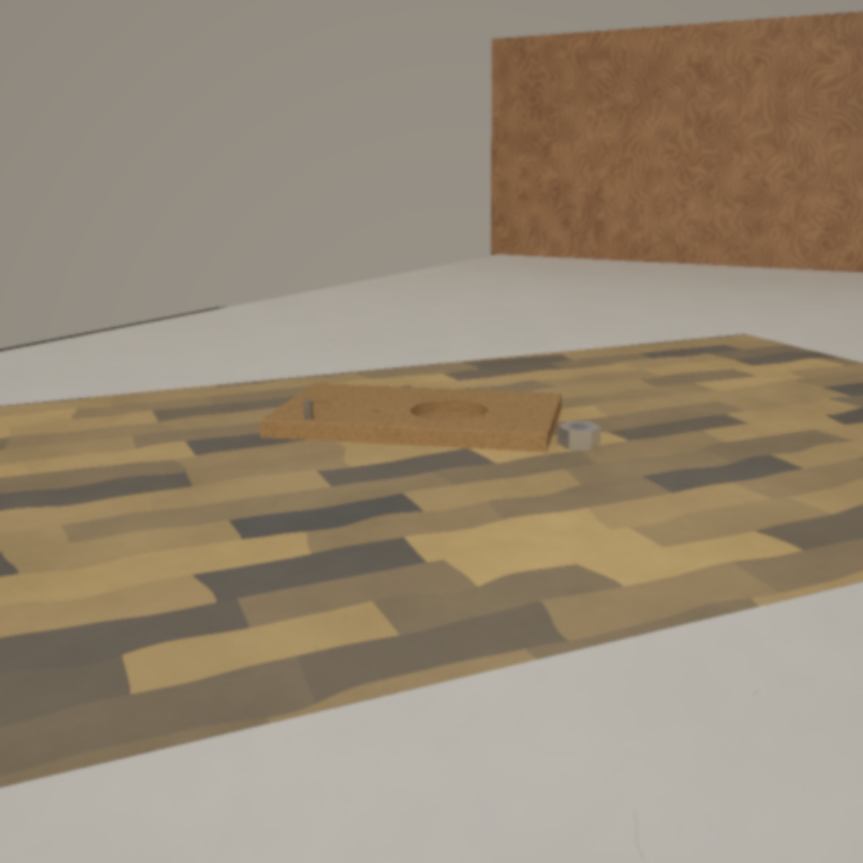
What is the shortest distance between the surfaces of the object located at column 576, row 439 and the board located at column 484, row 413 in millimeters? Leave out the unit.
4
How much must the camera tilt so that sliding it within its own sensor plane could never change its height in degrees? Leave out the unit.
74
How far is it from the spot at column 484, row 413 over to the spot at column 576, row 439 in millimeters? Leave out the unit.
70
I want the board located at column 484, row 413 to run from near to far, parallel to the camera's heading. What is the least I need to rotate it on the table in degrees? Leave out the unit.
77
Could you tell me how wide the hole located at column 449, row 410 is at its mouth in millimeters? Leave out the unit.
44
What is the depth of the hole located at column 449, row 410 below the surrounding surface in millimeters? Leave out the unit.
7
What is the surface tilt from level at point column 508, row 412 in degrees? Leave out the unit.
0
